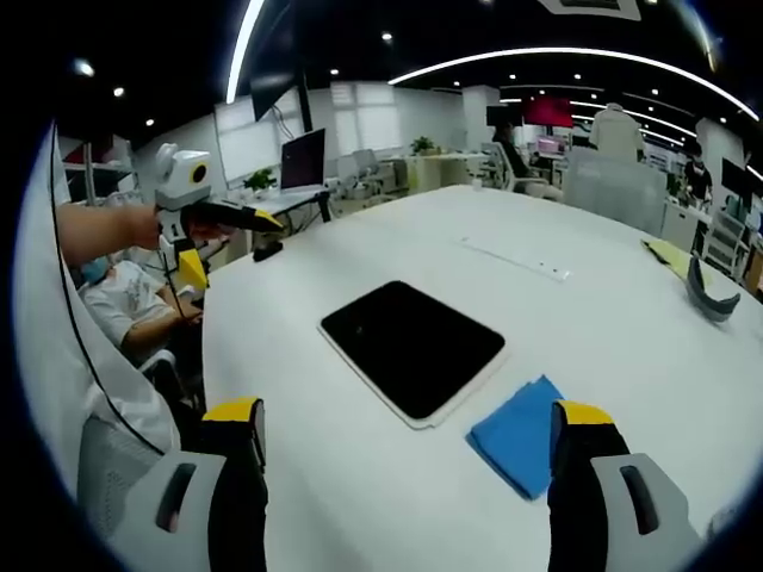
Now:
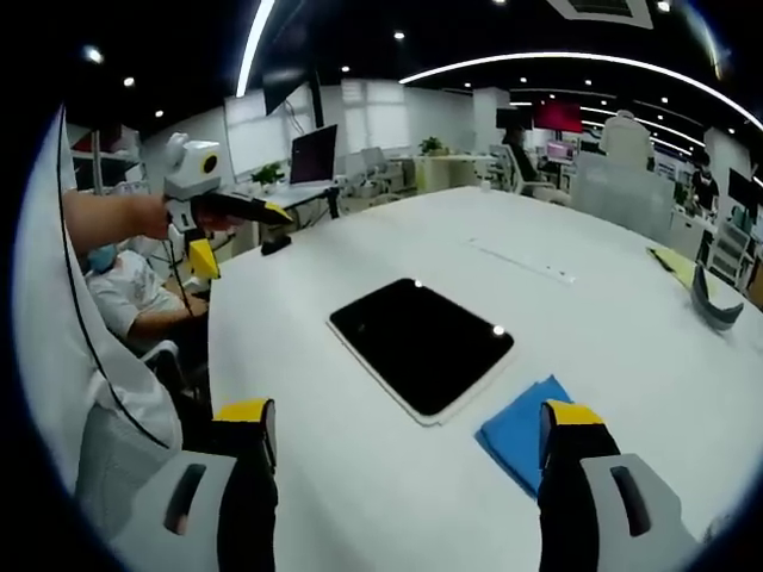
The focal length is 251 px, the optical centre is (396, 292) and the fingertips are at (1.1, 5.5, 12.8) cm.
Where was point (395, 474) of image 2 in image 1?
[387, 478]
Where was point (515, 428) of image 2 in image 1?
[508, 429]
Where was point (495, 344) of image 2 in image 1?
[487, 345]
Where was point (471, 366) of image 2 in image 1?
[463, 368]
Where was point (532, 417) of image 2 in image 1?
[526, 418]
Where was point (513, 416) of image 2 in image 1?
[505, 417]
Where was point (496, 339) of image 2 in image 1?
[488, 339]
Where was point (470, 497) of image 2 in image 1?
[462, 499]
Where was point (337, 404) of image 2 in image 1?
[330, 409]
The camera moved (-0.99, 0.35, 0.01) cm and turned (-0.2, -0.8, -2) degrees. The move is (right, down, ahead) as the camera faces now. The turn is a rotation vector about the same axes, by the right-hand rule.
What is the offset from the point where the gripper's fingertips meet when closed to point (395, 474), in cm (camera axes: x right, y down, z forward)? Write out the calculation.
Match in image 1: (387, 478)
Lens distortion: too large to triangulate
Depth by eye ≈ 17.8 cm
Right of the camera ≈ -0.2 cm
Down from the camera ≈ 16.1 cm
Offset = (right, down, depth) - fingertips = (-0.2, 16.1, 17.8) - (1.1, 5.5, 12.8) = (-1.3, 10.6, 5.0) cm
Would closing now pinch that exact spot? no
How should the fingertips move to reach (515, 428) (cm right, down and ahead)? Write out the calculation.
Match in image 1: (508, 429)
Lens distortion: too large to triangulate
Depth by eye ≈ 18.9 cm
Right of the camera ≈ 11.0 cm
Down from the camera ≈ 12.6 cm
Offset = (right, down, depth) - fingertips = (11.0, 12.6, 18.9) - (1.1, 5.5, 12.8) = (9.9, 7.1, 6.1) cm
Would closing now pinch that exact spot? no
